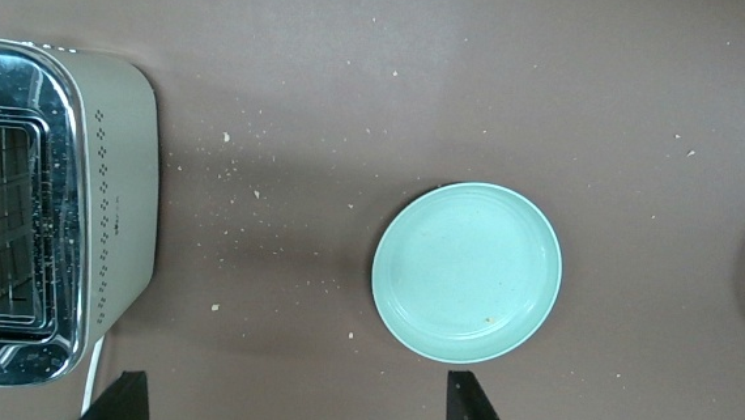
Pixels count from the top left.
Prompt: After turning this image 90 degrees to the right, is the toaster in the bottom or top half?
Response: top

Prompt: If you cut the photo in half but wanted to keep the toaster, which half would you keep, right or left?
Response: left

